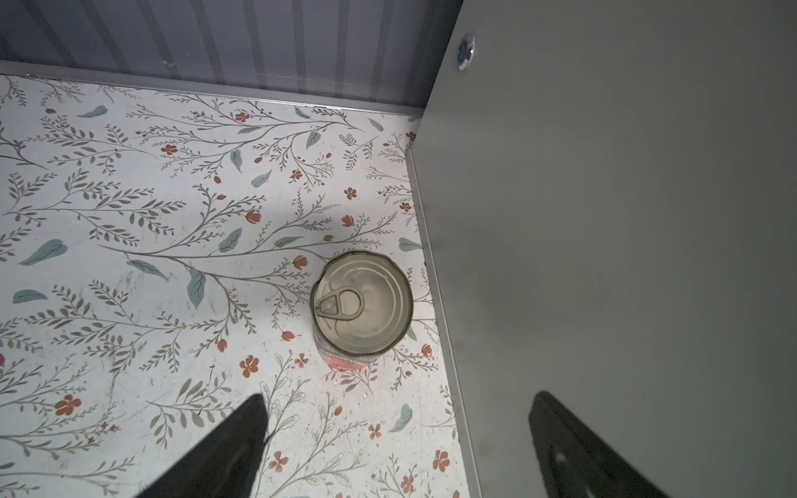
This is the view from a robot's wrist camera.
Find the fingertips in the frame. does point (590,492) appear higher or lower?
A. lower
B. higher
A. lower

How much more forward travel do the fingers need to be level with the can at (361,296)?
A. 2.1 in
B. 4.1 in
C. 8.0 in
B. 4.1 in

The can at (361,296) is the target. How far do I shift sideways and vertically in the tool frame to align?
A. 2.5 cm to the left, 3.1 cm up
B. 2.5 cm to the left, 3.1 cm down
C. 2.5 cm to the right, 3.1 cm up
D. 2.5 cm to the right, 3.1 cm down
B. 2.5 cm to the left, 3.1 cm down

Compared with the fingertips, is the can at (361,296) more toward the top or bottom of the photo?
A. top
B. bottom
A. top

